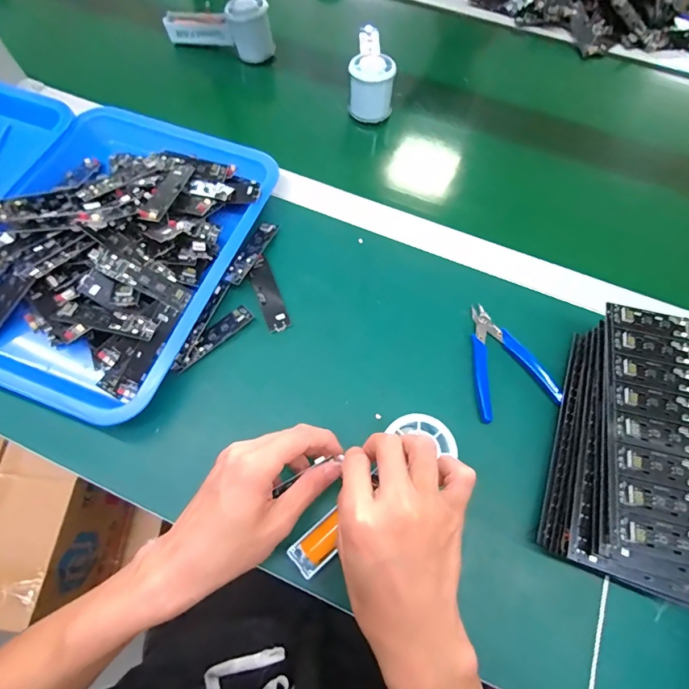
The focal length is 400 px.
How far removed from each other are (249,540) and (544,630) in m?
0.247

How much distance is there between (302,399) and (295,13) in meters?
0.791

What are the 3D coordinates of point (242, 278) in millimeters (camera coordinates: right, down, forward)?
(-106, -69, 420)

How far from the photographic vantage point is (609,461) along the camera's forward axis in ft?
1.010

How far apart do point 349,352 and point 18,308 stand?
1.076 feet

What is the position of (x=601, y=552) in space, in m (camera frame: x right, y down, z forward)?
(0.182, 0.147, 0.286)

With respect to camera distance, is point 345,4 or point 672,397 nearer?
point 672,397

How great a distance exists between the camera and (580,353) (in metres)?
0.382

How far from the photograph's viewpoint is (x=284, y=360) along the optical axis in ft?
1.354

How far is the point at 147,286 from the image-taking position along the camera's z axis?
1.232 feet

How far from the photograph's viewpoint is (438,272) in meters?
0.442

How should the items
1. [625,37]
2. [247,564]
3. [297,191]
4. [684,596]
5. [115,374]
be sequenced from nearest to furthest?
[247,564]
[684,596]
[115,374]
[297,191]
[625,37]

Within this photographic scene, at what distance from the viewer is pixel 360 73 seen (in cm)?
49.4

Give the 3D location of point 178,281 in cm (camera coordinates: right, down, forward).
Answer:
(-16.4, -6.3, 39.9)

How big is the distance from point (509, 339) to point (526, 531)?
176mm

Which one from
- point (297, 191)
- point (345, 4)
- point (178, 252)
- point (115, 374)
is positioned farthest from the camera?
point (345, 4)

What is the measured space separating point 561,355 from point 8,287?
1.793 ft

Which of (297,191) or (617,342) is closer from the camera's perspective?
(617,342)

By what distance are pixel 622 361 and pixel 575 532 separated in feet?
0.469

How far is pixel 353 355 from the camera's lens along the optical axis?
0.419 m

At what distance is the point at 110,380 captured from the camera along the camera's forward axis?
36.7cm

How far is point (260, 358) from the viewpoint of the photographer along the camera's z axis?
1.340 feet

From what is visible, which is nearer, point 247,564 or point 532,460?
point 247,564
